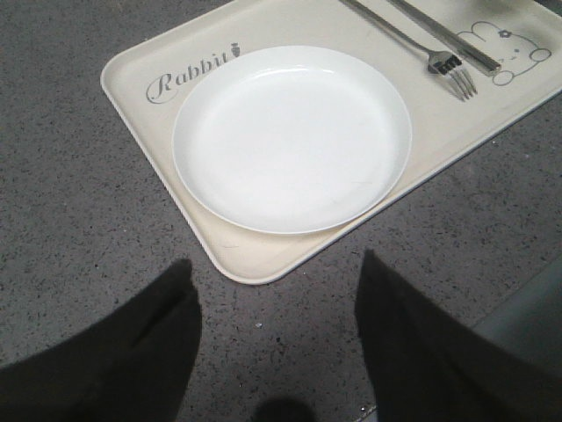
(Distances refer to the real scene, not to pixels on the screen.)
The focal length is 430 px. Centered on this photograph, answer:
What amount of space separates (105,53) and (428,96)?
0.309 meters

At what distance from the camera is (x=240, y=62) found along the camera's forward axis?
1.244 ft

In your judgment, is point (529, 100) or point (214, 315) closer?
point (214, 315)

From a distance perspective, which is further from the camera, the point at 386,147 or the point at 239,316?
the point at 386,147

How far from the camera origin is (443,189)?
0.322m

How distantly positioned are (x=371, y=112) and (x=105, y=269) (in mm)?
237

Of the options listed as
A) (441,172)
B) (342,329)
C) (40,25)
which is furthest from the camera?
(40,25)

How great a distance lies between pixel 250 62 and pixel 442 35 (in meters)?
0.181

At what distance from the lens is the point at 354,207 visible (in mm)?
309

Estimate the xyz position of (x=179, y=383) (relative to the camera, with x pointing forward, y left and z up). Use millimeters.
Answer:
(102, 24, -45)

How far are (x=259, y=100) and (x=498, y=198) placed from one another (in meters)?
0.205

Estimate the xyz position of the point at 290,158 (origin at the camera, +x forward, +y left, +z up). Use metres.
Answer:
(0.340, -0.007, 0.026)

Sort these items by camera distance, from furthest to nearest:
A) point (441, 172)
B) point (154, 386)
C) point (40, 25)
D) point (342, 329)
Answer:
1. point (40, 25)
2. point (441, 172)
3. point (342, 329)
4. point (154, 386)

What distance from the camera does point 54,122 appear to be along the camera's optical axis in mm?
383

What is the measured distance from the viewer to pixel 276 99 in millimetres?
374

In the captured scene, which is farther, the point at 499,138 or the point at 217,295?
the point at 499,138

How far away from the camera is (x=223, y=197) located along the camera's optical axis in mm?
325

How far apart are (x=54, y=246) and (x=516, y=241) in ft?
1.074

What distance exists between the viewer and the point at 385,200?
1.013ft

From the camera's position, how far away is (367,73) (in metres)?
0.363

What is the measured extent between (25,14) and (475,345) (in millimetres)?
549

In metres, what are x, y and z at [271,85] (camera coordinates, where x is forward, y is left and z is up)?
(0.382, 0.009, 0.094)

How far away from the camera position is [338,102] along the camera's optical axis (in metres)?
0.367
